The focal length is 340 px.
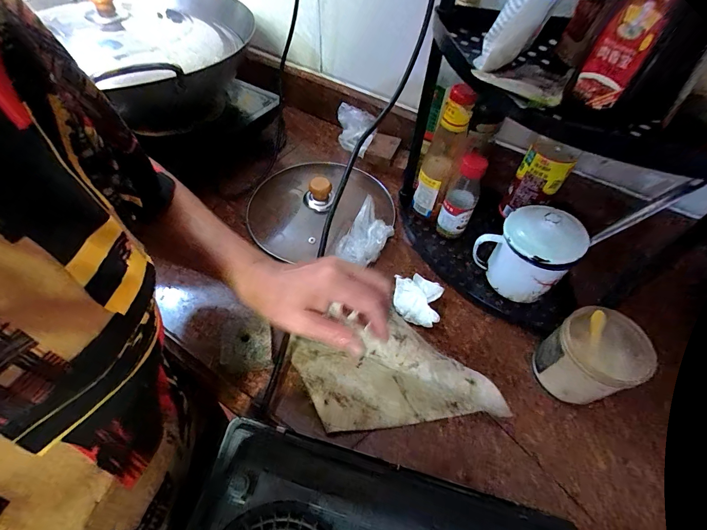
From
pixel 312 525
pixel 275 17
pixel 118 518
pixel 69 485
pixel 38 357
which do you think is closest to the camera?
pixel 38 357

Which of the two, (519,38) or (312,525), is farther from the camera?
(519,38)

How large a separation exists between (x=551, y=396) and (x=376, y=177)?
43.7 cm

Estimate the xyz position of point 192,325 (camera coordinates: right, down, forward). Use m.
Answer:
(-0.207, 0.078, 0.436)

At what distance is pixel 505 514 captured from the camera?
0.294 m

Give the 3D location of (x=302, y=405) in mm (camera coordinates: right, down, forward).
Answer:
(-59, 163, 393)

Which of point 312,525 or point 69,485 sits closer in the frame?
point 69,485

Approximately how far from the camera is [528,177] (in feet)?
1.607

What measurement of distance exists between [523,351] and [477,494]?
0.192 meters

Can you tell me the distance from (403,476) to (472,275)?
0.994 feet

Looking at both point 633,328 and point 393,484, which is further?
point 633,328

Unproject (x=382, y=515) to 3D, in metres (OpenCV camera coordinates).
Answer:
(0.023, 0.198, 0.269)

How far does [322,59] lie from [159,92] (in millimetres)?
317

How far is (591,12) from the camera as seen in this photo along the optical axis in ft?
1.037

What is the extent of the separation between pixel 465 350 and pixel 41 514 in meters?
0.403

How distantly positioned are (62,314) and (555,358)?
0.431 m

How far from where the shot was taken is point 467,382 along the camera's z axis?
36.7cm

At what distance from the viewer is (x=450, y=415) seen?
1.273 feet

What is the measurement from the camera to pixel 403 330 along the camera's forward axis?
392 mm

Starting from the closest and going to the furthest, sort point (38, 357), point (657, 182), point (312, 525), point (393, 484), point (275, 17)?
1. point (38, 357)
2. point (312, 525)
3. point (393, 484)
4. point (657, 182)
5. point (275, 17)

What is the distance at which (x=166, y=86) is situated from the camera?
46.6cm

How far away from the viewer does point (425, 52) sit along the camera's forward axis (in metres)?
0.511

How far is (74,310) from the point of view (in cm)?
17.3
